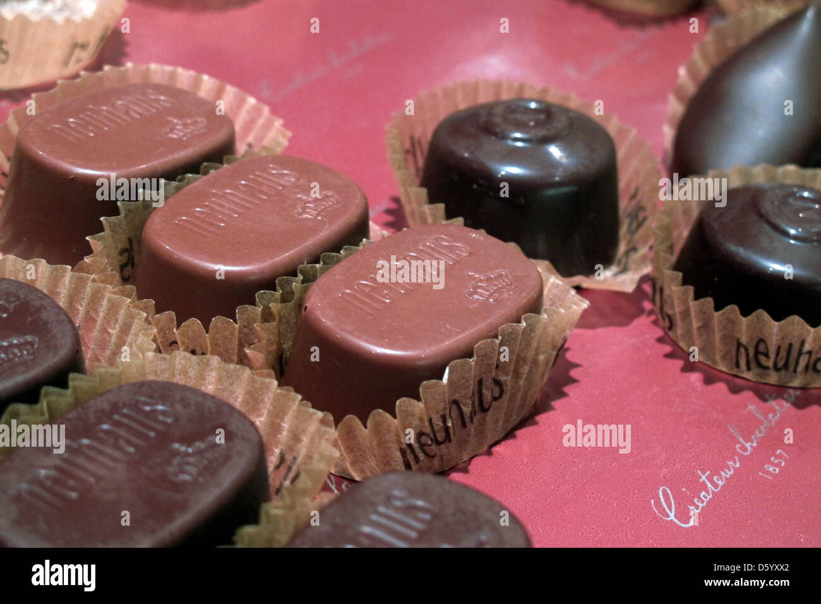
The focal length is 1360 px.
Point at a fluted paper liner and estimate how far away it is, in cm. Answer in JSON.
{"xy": [221, 333], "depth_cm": 17.1}
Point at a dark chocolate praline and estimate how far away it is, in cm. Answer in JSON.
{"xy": [530, 179], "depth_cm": 19.2}
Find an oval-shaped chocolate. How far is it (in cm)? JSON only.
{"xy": [405, 316], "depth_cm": 16.3}
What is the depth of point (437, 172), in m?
0.201
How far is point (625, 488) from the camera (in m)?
0.170
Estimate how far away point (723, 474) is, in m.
0.173
